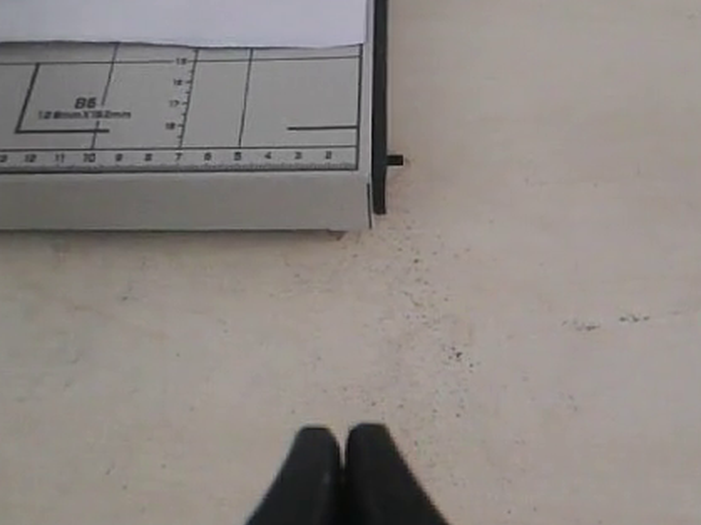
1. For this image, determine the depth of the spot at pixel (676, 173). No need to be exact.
303 mm
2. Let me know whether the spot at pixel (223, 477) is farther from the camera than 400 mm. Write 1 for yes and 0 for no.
0
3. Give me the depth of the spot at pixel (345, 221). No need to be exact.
289 mm
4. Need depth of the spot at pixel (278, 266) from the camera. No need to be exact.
294 mm
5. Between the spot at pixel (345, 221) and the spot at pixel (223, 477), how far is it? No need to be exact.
95 mm
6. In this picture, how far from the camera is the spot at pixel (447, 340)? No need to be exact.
274 mm
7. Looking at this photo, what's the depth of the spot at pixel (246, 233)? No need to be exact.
303 mm
